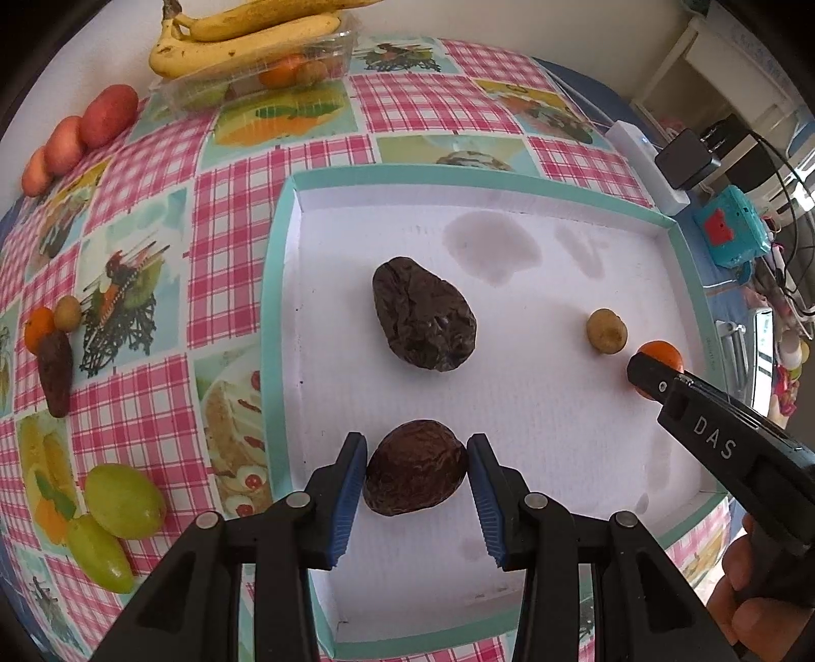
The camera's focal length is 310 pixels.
farther item, the tray @ (x=536, y=253) vs the larger dark wrinkled fruit @ (x=426, y=318): tray
the larger dark wrinkled fruit @ (x=426, y=318) - width (cm): 3.5
